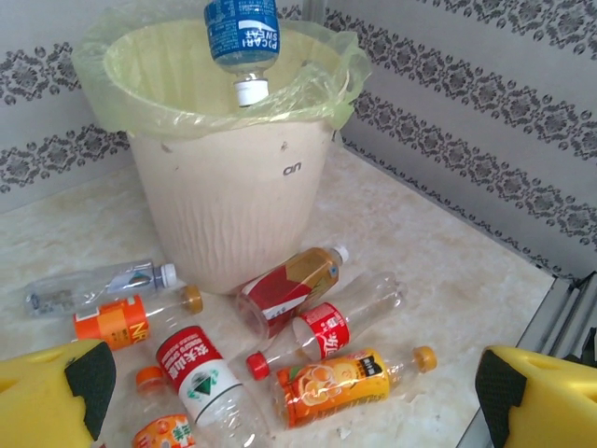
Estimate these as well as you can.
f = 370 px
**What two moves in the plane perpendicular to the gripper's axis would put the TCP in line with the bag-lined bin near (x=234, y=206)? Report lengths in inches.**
3 inches left and 3 inches down

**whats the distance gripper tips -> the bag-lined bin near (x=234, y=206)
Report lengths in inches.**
12 inches

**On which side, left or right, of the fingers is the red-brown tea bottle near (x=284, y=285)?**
left

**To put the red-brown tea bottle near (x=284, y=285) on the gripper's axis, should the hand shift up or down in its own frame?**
down

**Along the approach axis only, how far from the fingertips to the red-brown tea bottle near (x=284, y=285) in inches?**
13 inches

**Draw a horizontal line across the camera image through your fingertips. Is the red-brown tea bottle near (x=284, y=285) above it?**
yes

